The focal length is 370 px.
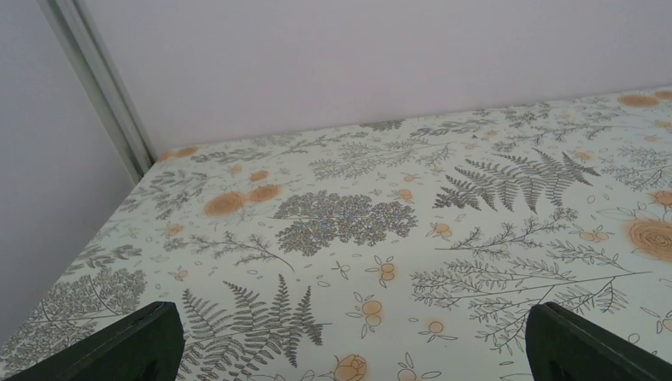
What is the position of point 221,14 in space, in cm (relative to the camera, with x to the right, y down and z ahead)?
(-12.9, -19.9, 42.0)

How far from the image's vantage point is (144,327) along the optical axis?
0.267 feet

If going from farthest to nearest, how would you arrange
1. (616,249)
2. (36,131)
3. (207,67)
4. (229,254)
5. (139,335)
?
(207,67) > (36,131) > (229,254) > (616,249) > (139,335)

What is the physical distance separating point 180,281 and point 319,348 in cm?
13.1

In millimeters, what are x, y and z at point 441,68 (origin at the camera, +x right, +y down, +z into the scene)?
(131, -150, 452)

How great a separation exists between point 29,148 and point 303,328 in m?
0.314

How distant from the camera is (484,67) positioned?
45.1cm

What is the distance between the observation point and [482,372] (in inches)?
7.74

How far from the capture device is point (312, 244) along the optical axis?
0.304m

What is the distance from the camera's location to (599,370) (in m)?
0.067

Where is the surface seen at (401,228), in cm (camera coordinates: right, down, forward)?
(5.4, 3.1, 30.4)

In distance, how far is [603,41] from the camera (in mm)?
431

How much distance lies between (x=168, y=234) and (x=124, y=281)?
0.057 metres

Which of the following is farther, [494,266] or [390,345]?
[494,266]

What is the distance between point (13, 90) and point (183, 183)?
167 millimetres

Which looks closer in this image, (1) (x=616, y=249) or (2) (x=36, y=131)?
(1) (x=616, y=249)

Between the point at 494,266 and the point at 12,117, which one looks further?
the point at 12,117

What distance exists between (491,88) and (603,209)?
0.758 ft

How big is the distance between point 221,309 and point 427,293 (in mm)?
143

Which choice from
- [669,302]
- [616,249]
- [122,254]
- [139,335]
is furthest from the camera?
[122,254]

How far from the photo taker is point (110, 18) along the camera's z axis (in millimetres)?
422

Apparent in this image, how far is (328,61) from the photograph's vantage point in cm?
44.9

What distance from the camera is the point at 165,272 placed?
30.1cm
